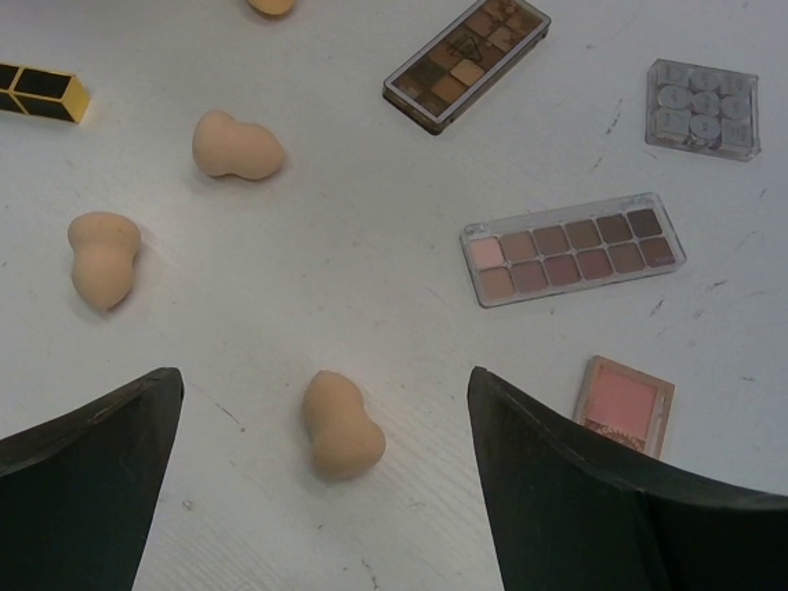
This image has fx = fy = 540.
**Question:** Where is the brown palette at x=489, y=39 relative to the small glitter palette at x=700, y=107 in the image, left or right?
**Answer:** Left.

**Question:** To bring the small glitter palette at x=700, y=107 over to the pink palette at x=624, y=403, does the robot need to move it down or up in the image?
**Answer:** Down.

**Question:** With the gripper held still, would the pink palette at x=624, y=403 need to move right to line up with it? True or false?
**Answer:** False.

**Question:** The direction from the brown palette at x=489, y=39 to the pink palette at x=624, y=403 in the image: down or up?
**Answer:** Down.

